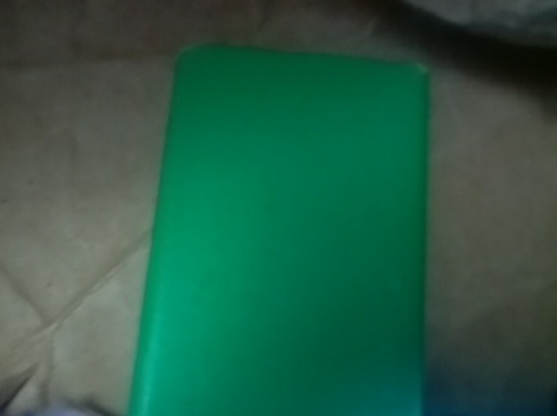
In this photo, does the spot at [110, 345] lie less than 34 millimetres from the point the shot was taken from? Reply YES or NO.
NO

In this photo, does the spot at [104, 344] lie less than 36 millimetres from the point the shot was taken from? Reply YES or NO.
NO

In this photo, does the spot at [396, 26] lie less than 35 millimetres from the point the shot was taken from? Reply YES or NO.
NO

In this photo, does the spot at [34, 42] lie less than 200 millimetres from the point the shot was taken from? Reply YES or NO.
YES

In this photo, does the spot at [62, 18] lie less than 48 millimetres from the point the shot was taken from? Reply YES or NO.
NO

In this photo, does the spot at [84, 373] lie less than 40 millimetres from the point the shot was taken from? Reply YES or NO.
NO

